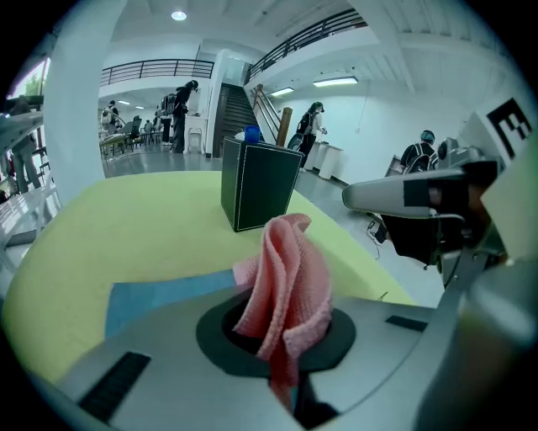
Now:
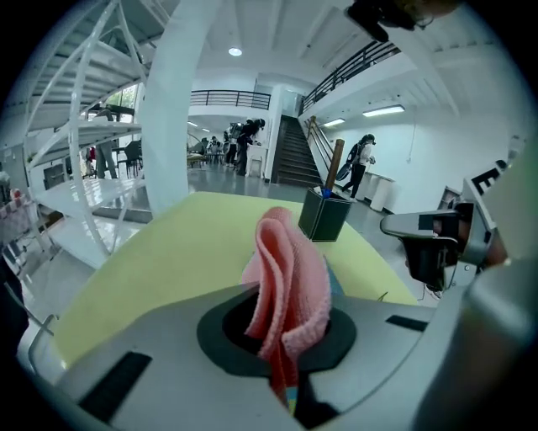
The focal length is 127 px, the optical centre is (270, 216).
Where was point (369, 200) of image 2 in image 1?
[317, 169]
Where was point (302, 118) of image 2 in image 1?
[248, 87]
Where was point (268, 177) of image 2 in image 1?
[209, 151]
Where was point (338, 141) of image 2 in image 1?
[285, 109]
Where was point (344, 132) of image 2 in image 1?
[292, 101]
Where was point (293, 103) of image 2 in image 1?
[240, 71]
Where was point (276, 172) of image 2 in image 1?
[217, 144]
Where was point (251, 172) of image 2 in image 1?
[191, 148]
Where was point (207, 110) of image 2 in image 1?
[140, 84]
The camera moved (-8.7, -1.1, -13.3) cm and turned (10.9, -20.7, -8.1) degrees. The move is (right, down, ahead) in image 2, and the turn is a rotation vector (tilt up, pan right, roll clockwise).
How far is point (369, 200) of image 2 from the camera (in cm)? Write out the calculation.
Same point in image 1: (317, 169)
Lens distortion: too large to triangulate
Depth by eye ~ 275.7 cm
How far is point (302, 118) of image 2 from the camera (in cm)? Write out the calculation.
Same point in image 1: (248, 87)
Lens distortion: too large to triangulate
Depth by eye ~ 451.6 cm
